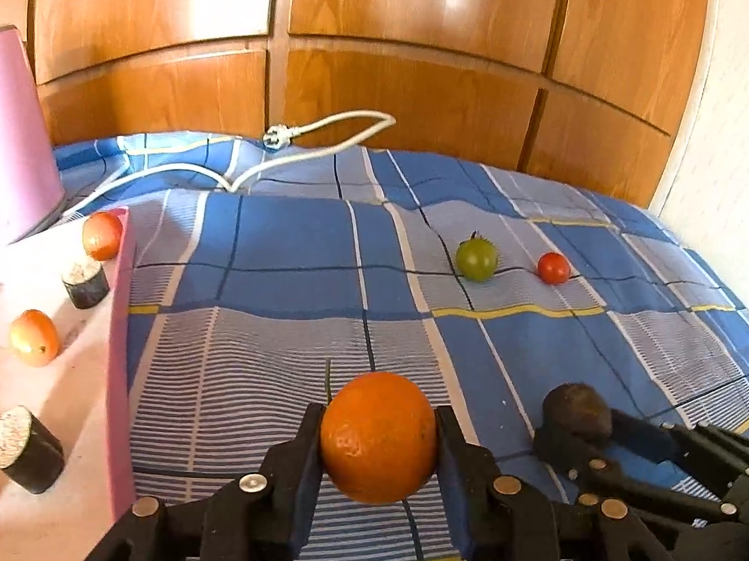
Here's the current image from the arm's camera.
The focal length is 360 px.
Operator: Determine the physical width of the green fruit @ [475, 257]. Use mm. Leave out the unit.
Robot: 33
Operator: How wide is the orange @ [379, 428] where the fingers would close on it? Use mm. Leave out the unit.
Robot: 34
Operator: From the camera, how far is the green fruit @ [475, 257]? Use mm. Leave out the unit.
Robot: 264
